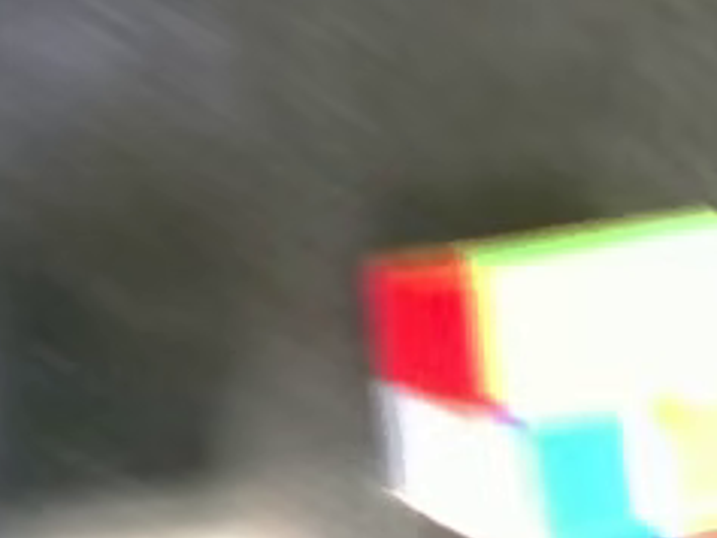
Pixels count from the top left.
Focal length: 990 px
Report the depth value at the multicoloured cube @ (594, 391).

It's roughly 17.3 cm from the lens.

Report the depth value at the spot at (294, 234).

It's roughly 20.5 cm from the lens.

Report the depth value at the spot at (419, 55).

It's roughly 21.6 cm from the lens.

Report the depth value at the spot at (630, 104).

It's roughly 23.2 cm from the lens.

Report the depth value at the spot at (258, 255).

It's roughly 20.2 cm from the lens.

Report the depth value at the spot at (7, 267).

It's roughly 18.6 cm from the lens.

